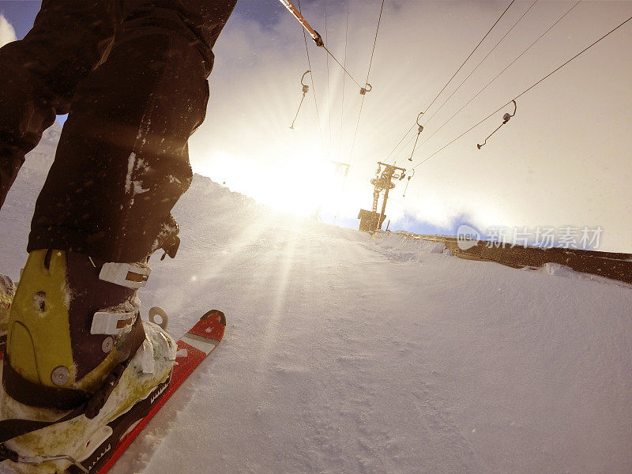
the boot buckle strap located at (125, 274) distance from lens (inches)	18.9
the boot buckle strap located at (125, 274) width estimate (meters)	0.036
